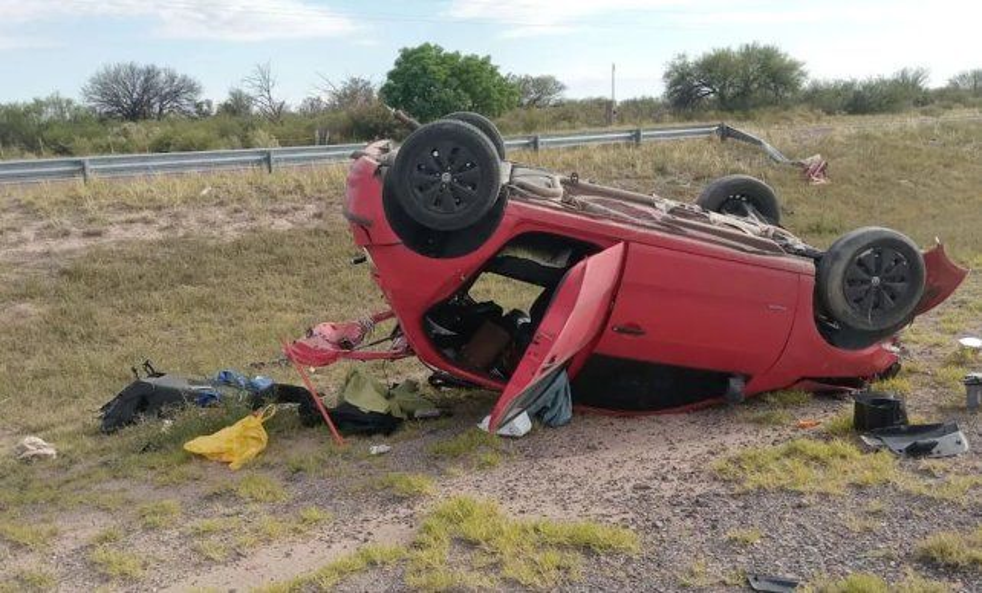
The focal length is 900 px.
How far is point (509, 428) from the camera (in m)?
5.285
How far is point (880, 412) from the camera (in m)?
5.000
